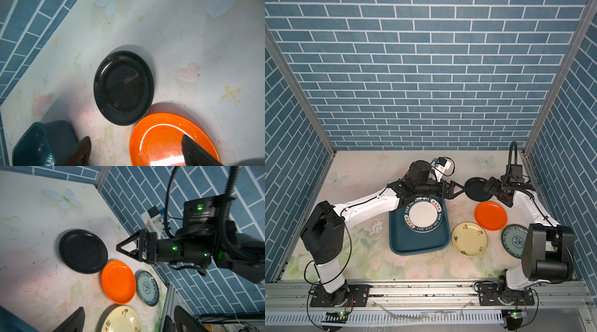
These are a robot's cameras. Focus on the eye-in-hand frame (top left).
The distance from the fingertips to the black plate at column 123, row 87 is 136 mm.
